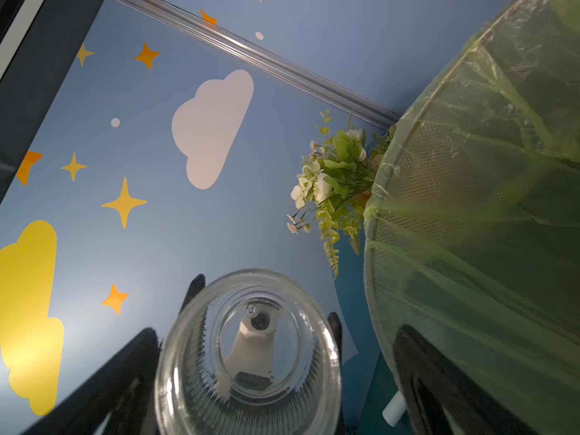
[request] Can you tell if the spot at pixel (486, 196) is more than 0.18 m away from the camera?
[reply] yes
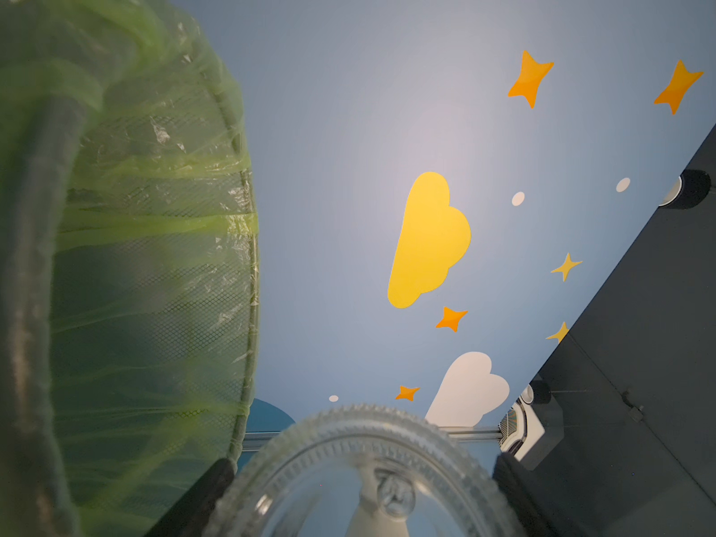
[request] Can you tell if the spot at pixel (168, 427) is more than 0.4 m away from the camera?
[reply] no
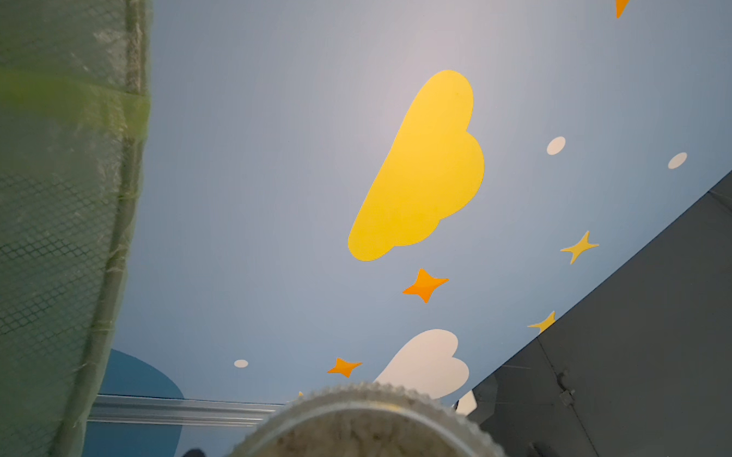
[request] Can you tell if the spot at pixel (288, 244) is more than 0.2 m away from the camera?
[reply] yes
